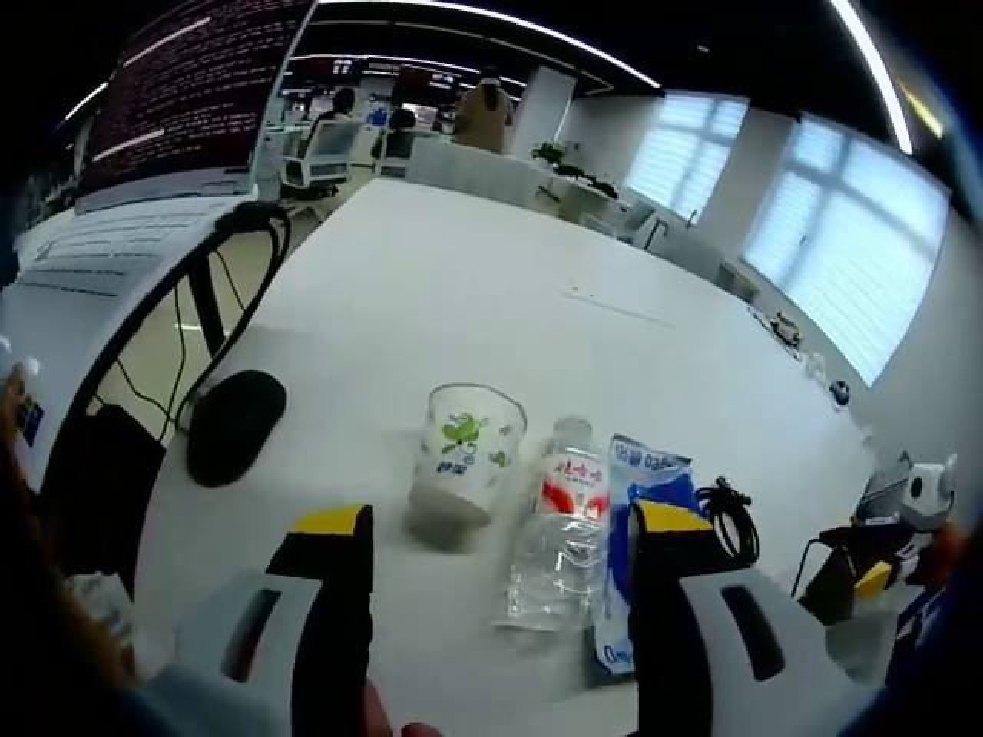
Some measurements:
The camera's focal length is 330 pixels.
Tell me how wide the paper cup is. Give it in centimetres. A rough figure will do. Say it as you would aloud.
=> six centimetres
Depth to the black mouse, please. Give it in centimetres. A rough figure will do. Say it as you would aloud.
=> seventeen centimetres
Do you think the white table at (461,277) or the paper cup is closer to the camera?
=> the paper cup
